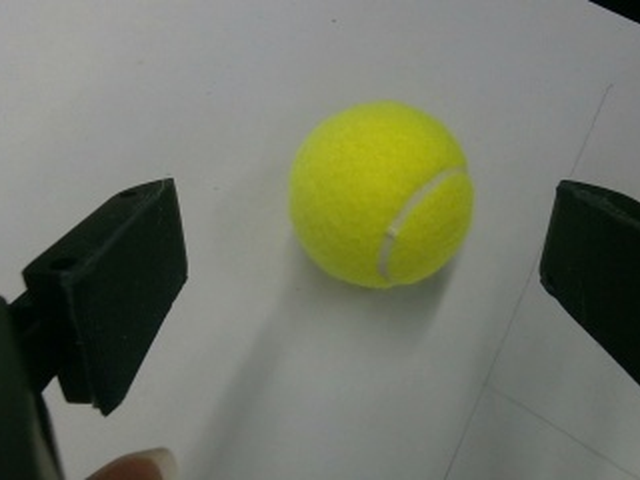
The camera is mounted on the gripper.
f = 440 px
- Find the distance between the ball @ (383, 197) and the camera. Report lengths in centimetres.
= 12.8
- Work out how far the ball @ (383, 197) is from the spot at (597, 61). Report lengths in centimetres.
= 20.6
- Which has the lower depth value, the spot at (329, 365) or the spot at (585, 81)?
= spot at (329, 365)
